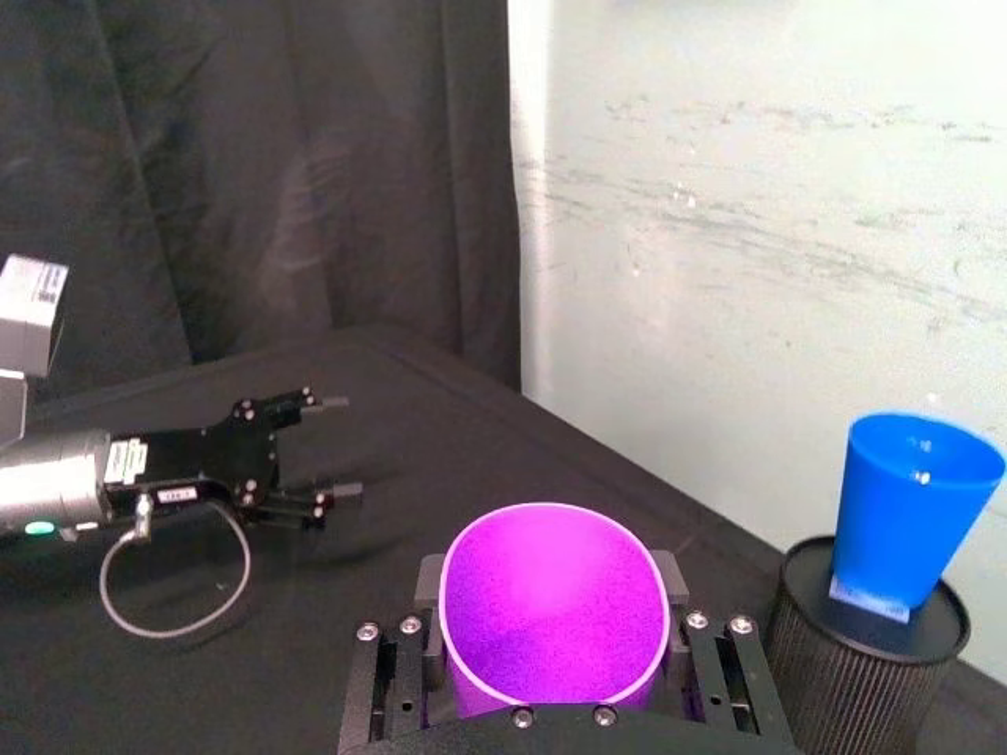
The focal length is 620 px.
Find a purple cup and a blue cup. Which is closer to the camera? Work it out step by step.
Purple cup: pixel (554, 598), depth ≈ 16.9 cm
Blue cup: pixel (914, 522), depth ≈ 27.2 cm
Depths: 16.9 < 27.2
Answer: purple cup
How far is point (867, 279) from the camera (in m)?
0.619
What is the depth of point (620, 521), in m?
0.509
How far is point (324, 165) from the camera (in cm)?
79.3
